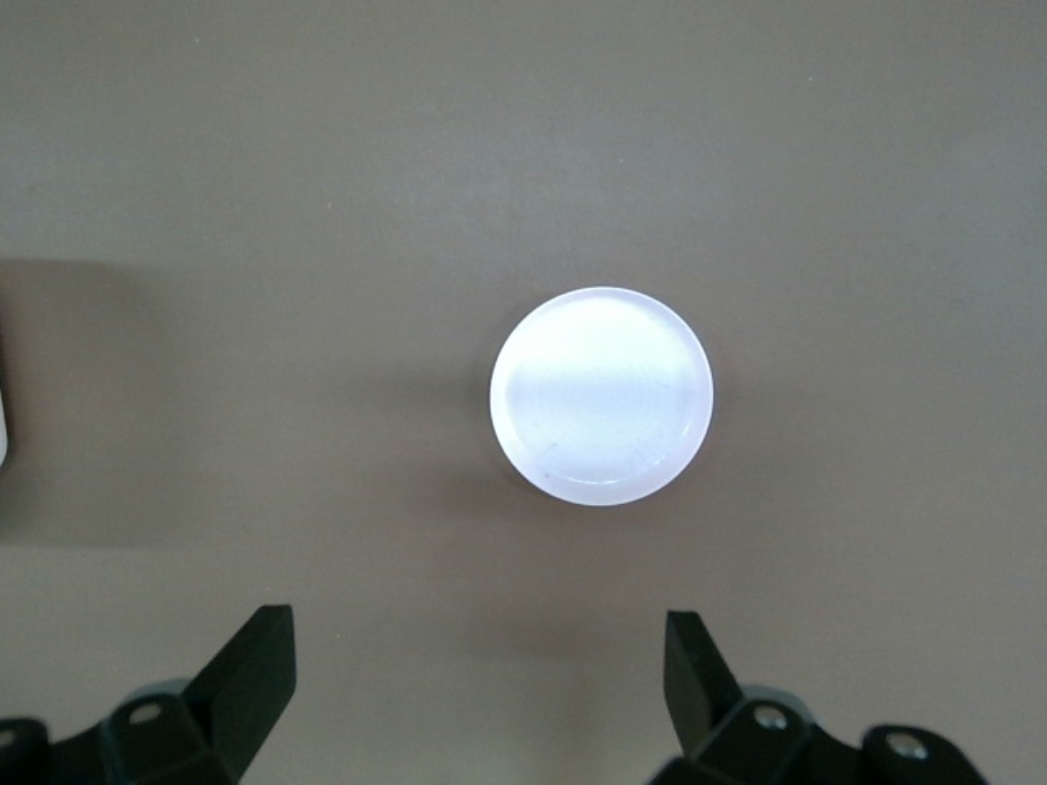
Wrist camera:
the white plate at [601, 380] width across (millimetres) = 185
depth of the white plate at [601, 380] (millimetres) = 534
